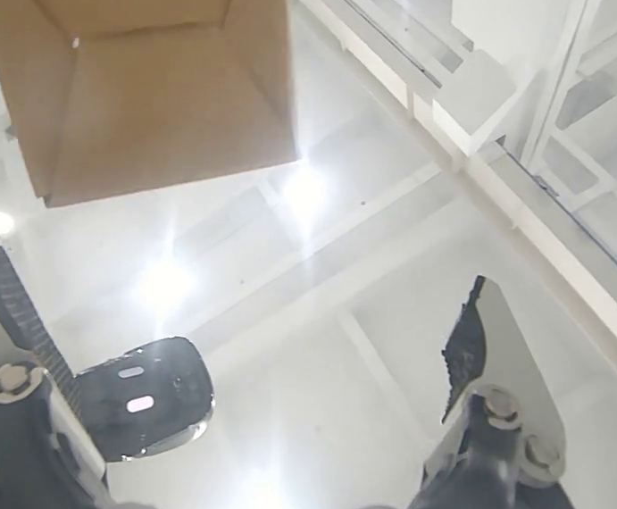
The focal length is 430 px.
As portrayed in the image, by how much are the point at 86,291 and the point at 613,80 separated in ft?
22.455

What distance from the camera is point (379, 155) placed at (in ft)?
18.543

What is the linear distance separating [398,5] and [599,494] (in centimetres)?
552.3

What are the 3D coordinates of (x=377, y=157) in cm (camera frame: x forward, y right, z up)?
(564.8, 87.6, 124.4)

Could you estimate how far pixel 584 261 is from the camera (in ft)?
15.175

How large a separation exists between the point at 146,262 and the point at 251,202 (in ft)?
5.294

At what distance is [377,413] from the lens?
438.9cm

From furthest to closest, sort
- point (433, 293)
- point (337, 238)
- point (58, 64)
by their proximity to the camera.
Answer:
point (337, 238) > point (433, 293) > point (58, 64)

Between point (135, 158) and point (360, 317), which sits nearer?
point (135, 158)

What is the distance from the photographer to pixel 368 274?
5.186 metres

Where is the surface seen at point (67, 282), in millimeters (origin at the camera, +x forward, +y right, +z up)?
(5448, -3273, -381)

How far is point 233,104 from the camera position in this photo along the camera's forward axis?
0.402 feet

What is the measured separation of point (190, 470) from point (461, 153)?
14.931ft

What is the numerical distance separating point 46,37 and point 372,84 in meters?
6.044

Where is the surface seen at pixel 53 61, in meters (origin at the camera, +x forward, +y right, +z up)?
(0.102, -0.066, 0.050)

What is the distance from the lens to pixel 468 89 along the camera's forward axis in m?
4.498

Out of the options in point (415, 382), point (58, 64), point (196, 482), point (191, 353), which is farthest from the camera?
point (415, 382)

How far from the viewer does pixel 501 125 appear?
492.6 centimetres

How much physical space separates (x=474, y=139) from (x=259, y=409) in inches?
141.08

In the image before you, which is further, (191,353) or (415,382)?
(415,382)

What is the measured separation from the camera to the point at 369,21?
17.688 ft

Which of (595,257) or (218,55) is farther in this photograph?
(595,257)

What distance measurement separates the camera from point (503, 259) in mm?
5108
